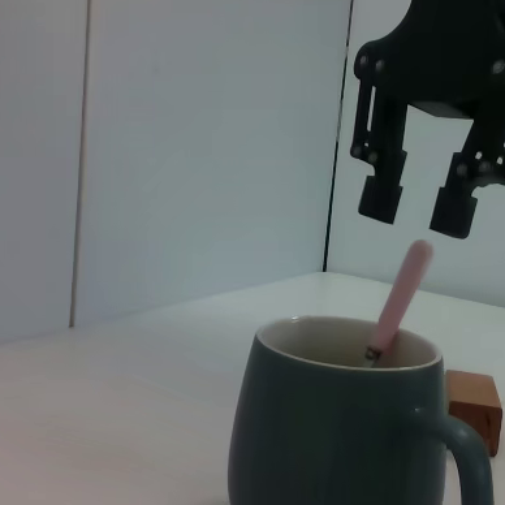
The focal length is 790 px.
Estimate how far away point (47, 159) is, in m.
0.569
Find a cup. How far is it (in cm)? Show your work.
Pixel: (340, 441)
Endpoints: (234, 424), (464, 424)
Span in pixels = 464 - 234 = 230 px
Real span ≈ 9.3 cm
Depth = focal length * real span / span in pixels = 790 * 9.3 / 230 = 31.9 cm
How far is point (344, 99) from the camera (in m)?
0.925
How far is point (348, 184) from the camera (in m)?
0.936
